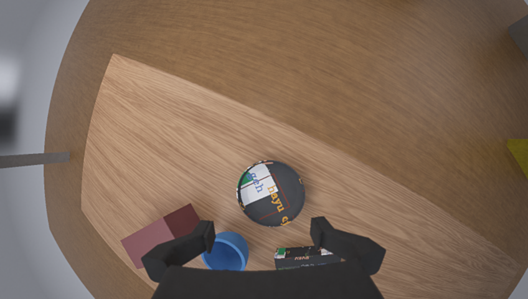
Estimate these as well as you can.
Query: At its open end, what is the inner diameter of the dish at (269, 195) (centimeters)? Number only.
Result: 9.6
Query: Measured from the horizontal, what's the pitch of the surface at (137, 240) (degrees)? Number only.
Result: 0
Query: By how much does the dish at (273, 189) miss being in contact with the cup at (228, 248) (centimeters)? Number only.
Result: 3.4
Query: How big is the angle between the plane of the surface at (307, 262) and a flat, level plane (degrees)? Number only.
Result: 0
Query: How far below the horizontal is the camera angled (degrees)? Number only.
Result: 78
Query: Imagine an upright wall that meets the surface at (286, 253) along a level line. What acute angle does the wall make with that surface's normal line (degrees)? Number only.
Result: 90
